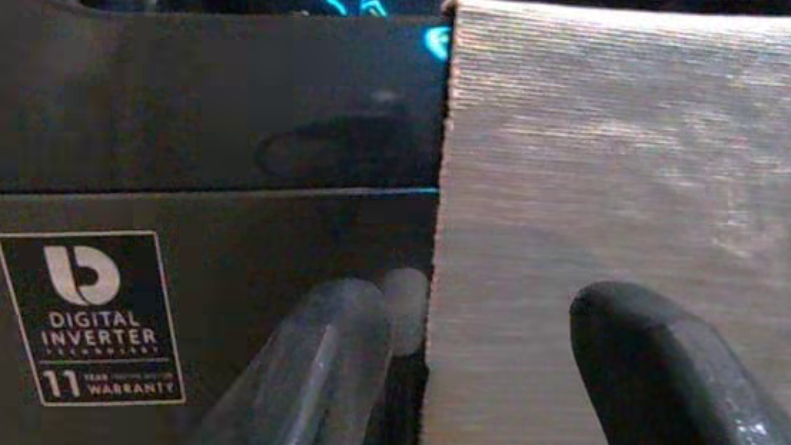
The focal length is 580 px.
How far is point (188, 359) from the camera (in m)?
0.202
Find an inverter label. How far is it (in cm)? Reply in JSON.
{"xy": [89, 289], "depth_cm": 18.9}
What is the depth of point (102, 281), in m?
0.188
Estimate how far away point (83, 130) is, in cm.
17.4
